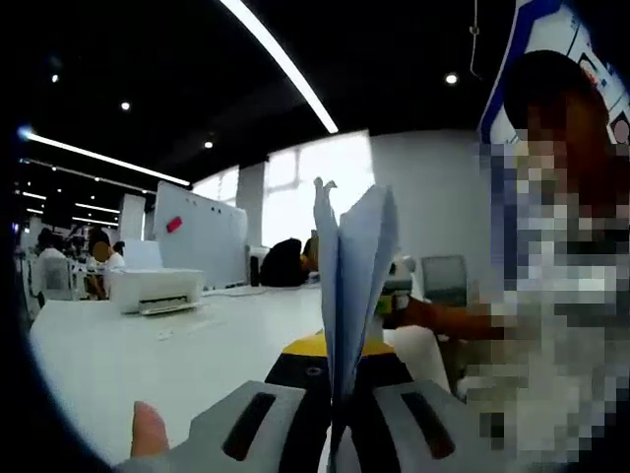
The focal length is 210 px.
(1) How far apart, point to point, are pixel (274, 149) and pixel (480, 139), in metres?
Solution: 3.34
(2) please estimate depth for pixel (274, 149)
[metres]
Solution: 3.33
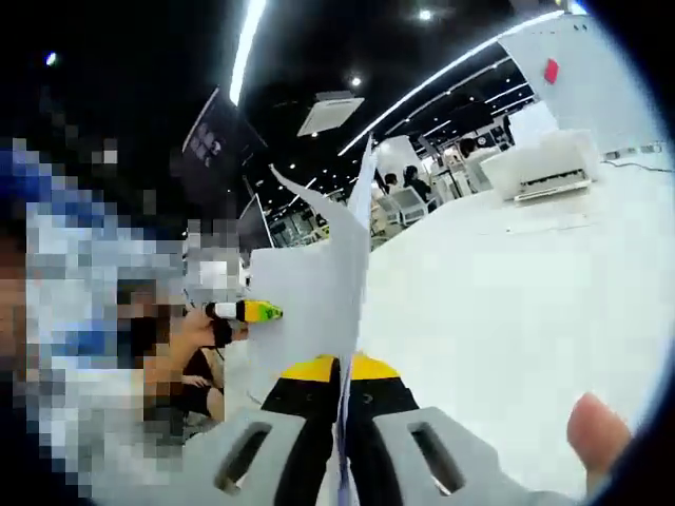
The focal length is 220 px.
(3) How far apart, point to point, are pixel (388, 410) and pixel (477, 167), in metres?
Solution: 2.58
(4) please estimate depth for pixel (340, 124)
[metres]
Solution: 3.57
